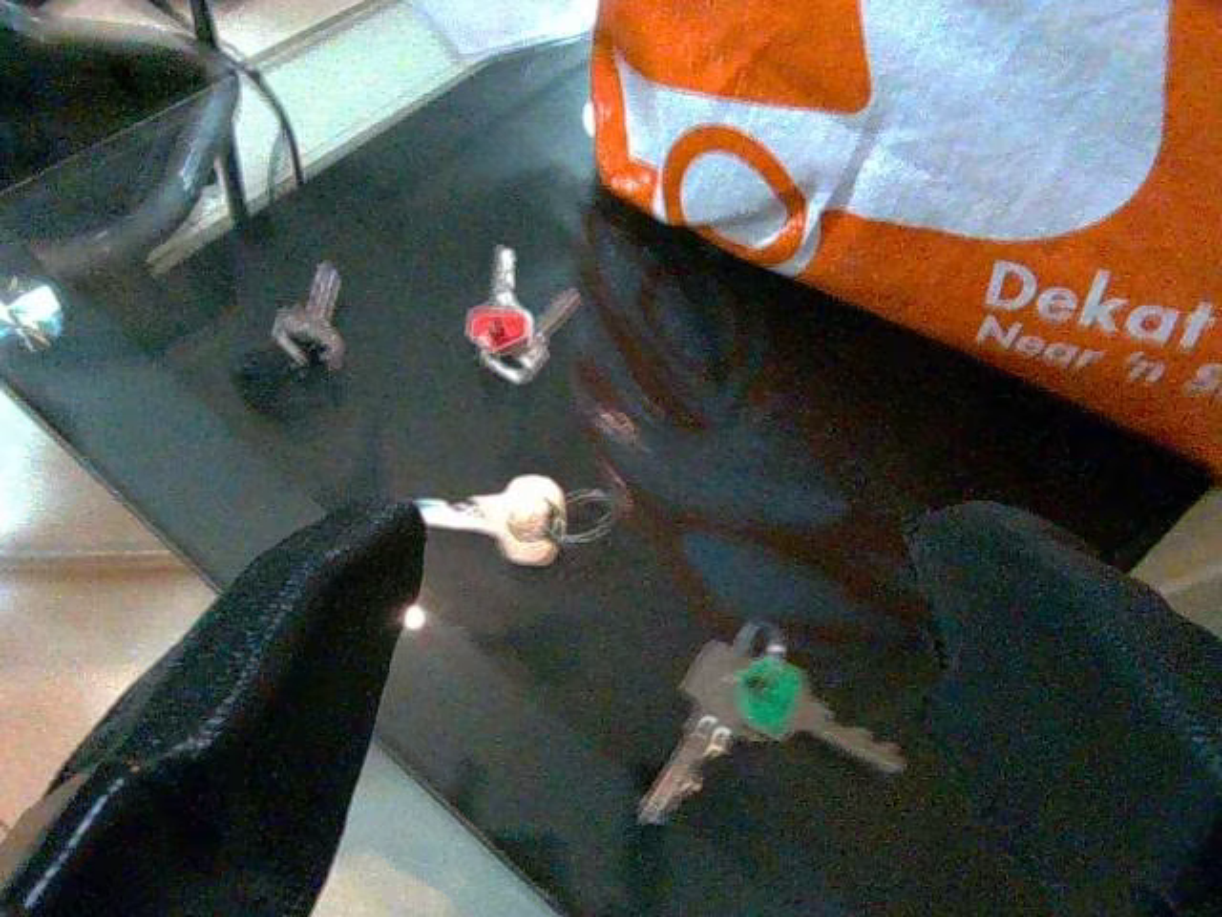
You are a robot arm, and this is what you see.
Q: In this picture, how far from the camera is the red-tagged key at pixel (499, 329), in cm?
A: ~27.1 centimetres
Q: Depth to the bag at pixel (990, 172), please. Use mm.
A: ~200 millimetres
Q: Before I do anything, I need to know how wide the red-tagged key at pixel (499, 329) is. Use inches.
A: ~0.9 inches
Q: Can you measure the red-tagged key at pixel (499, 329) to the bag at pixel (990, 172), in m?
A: ~0.158 metres
